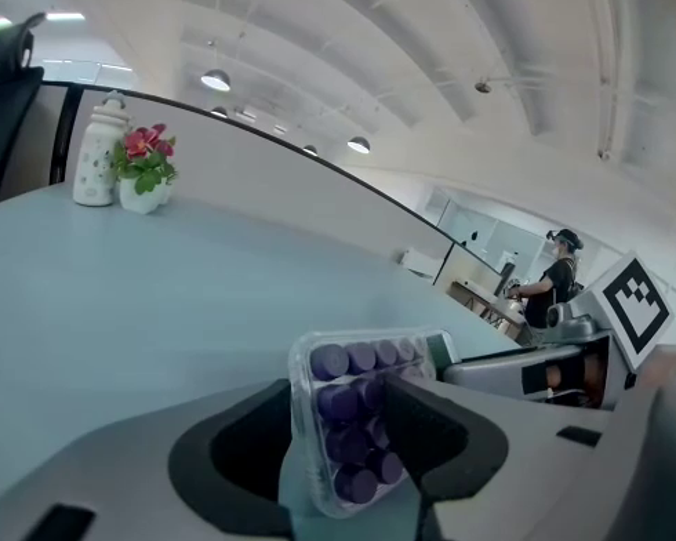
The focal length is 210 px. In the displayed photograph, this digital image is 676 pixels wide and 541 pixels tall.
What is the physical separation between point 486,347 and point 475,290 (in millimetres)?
1208

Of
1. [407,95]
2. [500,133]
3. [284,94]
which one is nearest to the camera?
[500,133]

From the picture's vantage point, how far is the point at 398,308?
15.55 inches

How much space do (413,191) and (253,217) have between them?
4600 mm

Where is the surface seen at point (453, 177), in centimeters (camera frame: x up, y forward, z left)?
(183.3, 359.3, -224.2)

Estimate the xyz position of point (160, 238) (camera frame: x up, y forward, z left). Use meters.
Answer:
(0.050, 0.254, 0.264)

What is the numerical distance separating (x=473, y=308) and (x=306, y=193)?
5.013 feet

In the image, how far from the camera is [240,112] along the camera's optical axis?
449.9 centimetres

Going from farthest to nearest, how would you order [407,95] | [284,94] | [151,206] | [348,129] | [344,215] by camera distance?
[348,129]
[284,94]
[407,95]
[344,215]
[151,206]

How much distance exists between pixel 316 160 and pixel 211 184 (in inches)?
12.89

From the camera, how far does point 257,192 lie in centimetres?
57.9

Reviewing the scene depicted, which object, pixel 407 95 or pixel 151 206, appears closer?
pixel 151 206

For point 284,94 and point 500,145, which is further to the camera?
point 284,94

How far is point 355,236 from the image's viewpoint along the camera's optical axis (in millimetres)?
826

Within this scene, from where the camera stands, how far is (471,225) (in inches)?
186.78

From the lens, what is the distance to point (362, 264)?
2.009ft

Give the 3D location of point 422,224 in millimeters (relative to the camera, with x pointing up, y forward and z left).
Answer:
(238, 1008, -431)

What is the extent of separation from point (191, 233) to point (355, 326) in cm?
31.0

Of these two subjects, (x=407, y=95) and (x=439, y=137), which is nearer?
(x=407, y=95)

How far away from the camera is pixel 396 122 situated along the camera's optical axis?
169.74 inches

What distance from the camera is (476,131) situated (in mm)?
3181

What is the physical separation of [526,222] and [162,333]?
5477mm

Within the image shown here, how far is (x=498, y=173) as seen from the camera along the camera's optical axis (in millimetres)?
2937
